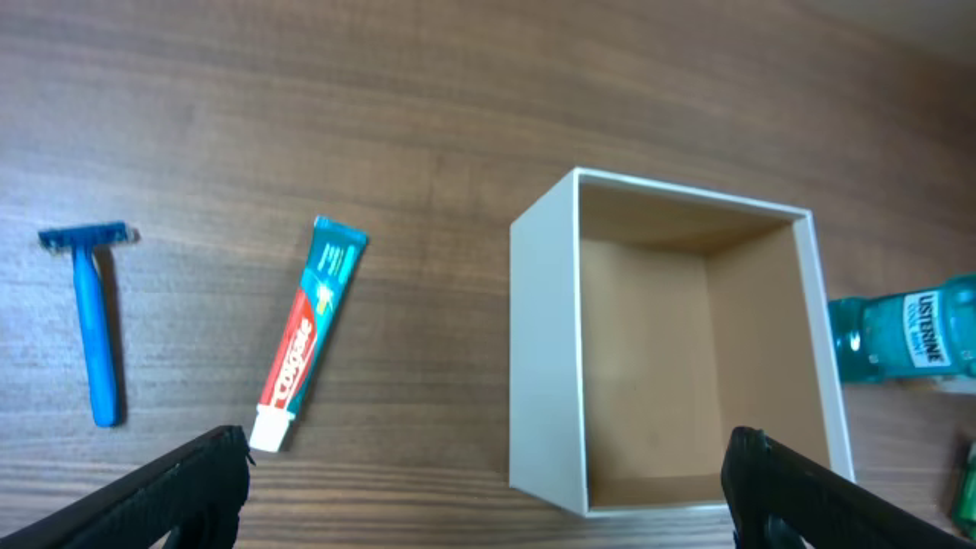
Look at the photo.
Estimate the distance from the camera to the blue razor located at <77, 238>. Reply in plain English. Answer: Around 274 mm.
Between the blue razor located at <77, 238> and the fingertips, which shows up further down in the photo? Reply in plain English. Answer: In the photo, the fingertips appear further down.
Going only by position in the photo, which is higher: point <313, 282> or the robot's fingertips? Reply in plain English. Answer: In the photo, point <313, 282> appears higher than the robot's fingertips.
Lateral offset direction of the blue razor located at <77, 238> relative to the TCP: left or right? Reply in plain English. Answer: I'm going with left.
